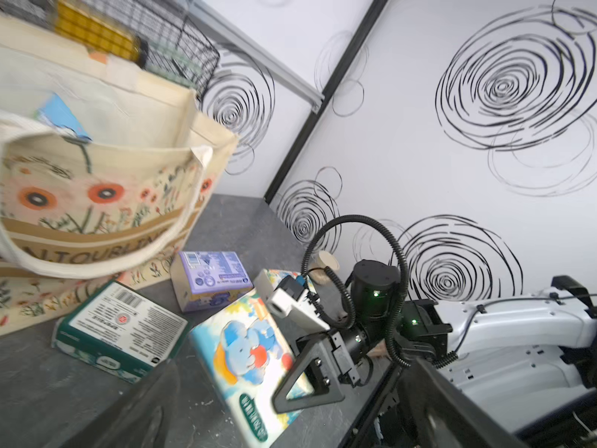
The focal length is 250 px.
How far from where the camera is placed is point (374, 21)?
2.674 feet

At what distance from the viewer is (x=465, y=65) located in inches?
26.68

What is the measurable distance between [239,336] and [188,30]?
1.909 feet

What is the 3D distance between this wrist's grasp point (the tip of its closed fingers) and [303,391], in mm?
230

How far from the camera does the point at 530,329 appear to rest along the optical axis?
343 mm

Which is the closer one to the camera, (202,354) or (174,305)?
(202,354)

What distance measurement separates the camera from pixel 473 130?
66.8 cm

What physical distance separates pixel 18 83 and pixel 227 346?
392 millimetres

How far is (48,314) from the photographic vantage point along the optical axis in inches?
13.50

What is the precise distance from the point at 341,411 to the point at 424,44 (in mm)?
912

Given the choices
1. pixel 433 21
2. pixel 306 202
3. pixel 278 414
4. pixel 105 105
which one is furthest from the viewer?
pixel 306 202

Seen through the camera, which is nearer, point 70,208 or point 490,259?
point 70,208

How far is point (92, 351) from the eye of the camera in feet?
1.024

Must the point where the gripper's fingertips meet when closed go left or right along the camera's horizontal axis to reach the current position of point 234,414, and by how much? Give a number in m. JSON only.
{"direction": "left", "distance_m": 0.063}

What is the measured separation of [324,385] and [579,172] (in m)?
0.694

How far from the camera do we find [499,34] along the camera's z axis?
63.7 centimetres

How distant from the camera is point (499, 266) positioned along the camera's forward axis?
0.637m

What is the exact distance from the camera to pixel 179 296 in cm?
46.6

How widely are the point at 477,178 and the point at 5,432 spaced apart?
928 millimetres

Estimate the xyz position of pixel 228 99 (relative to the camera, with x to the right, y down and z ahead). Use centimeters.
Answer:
(-19.9, -32.7, 70.7)

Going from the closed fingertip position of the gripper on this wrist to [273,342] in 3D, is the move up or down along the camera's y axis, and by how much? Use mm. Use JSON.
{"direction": "down", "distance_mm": 79}

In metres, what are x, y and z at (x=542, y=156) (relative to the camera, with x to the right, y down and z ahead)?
(0.560, -0.146, 0.590)

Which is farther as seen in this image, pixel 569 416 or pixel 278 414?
pixel 569 416

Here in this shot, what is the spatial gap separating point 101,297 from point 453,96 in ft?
2.905

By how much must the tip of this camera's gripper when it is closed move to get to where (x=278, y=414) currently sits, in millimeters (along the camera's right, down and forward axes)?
(-20, 138, 169)

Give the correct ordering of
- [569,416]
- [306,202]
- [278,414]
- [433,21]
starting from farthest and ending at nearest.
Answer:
[306,202] > [433,21] > [569,416] > [278,414]

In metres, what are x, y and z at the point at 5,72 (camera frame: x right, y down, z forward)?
(-0.346, -0.167, 0.290)
